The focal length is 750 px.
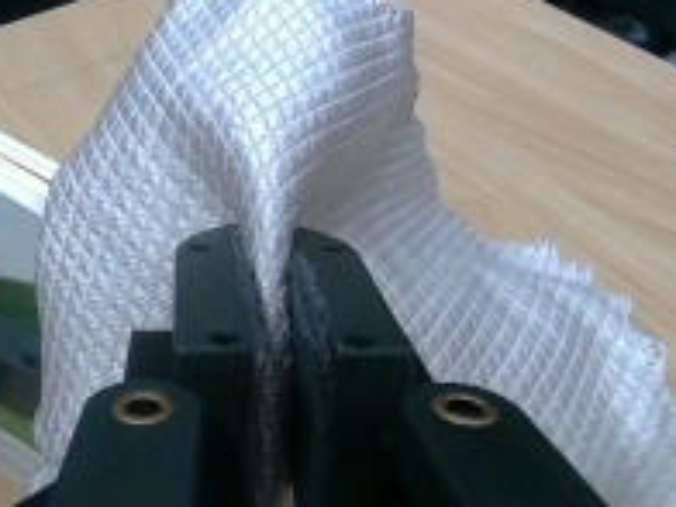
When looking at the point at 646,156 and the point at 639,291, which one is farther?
the point at 646,156

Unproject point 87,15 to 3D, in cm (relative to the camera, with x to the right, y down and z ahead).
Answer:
(-17.1, -16.4, 49.2)

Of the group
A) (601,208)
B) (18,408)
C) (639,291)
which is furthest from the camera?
(601,208)

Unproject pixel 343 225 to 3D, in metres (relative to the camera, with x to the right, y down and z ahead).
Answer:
(0.000, -0.005, 0.129)

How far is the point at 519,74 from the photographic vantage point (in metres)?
0.48

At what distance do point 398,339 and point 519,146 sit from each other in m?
0.37

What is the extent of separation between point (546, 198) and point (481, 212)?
36 mm

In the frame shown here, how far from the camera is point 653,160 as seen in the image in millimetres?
432

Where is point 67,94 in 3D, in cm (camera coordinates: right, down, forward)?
(-16.1, -9.5, 42.7)

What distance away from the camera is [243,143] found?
101 millimetres

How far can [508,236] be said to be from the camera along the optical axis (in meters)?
0.38

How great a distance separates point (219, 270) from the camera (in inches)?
3.57

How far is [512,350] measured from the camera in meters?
0.16

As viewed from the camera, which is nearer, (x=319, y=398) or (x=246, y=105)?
(x=319, y=398)

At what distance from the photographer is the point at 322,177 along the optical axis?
0.368 ft

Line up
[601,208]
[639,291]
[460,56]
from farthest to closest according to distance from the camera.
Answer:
[460,56]
[601,208]
[639,291]

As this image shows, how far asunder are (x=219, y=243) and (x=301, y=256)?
0.037 feet

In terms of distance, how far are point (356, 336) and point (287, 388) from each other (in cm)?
1.5

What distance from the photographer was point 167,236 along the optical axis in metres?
0.11

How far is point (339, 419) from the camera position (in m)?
0.08

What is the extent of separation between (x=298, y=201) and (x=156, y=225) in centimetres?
2.1

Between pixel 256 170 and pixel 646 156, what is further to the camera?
pixel 646 156

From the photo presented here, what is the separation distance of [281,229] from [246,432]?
1.19 inches
